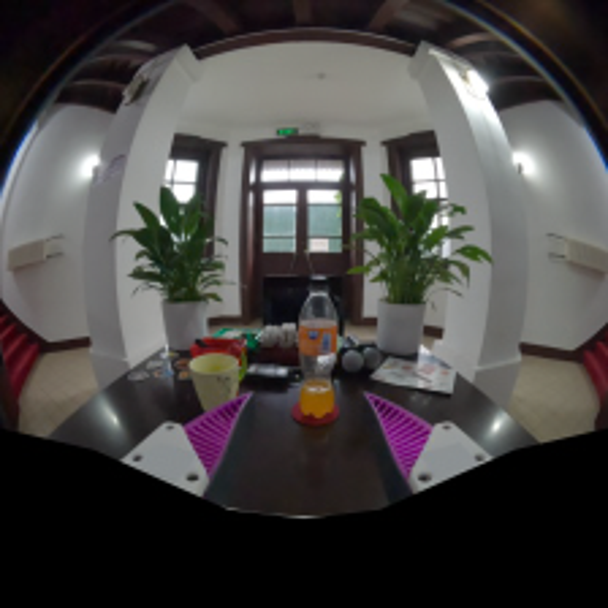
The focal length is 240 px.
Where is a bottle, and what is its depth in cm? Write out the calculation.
Location: (318, 332)
Endpoints: (299, 347), (335, 347)
Apparent span = 335 - 299 = 36 px
True span: about 5.5 cm
Depth = focal length * true span / apparent span = 240 * 5.5 / 36 = 36.7 cm
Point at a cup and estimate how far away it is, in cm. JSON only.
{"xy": [213, 375], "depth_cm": 36.1}
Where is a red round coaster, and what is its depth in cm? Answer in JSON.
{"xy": [308, 422], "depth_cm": 37.3}
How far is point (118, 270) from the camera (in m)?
1.013
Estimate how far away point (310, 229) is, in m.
3.787
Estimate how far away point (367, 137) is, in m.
3.029
